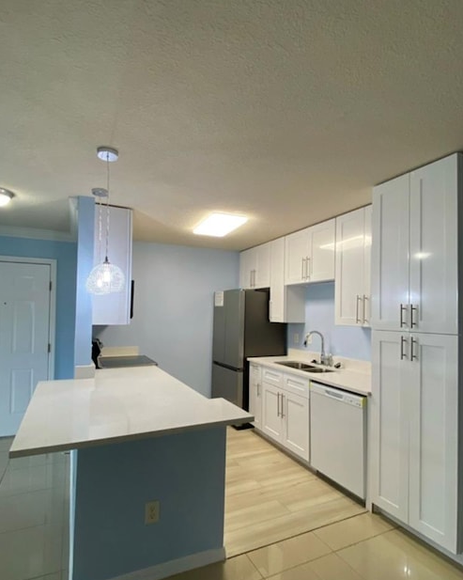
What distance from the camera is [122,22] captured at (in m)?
1.15

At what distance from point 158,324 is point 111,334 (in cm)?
63

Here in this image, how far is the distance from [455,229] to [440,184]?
1.00ft

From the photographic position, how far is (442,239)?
6.77 ft

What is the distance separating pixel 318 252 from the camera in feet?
11.4

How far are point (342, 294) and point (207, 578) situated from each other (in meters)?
2.41

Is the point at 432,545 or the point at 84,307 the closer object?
the point at 432,545

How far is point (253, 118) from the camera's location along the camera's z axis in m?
1.68

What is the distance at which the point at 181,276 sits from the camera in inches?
186

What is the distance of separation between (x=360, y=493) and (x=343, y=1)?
9.41 feet

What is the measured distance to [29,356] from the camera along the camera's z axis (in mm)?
3885

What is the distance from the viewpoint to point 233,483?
9.01 feet

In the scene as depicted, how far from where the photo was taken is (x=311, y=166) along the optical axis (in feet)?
7.21

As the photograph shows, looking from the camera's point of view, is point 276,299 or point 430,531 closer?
point 430,531

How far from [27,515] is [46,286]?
8.55ft

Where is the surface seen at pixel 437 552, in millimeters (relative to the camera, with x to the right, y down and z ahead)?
(1282, 1638, 1965)

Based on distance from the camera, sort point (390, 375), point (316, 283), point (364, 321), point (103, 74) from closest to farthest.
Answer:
point (103, 74) → point (390, 375) → point (364, 321) → point (316, 283)

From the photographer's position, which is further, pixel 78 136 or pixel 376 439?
pixel 376 439

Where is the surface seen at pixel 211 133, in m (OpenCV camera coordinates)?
(-0.11, -0.82, 1.81)

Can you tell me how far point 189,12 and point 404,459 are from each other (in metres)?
2.60

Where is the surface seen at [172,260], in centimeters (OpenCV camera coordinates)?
(-84, -39, 468)

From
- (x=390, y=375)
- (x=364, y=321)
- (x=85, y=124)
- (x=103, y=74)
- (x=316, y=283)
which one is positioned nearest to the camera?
(x=103, y=74)

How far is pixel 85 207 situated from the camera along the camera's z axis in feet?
9.07
